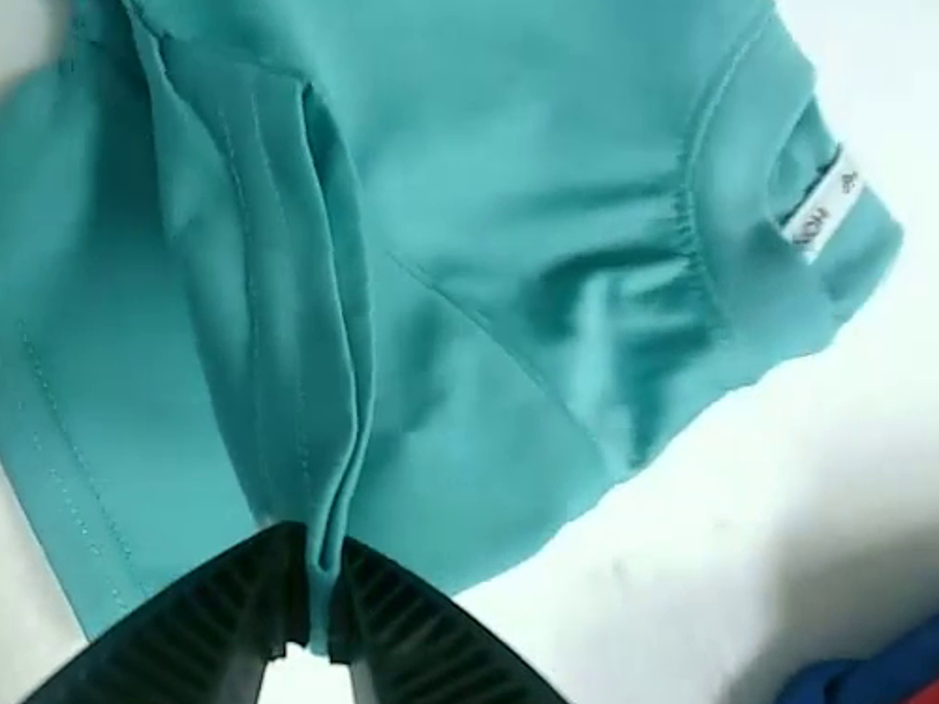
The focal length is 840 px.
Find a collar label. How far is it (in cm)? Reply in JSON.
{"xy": [821, 196], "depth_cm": 20.3}
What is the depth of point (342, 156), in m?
0.176
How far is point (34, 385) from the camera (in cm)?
18.1
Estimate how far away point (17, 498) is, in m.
0.182
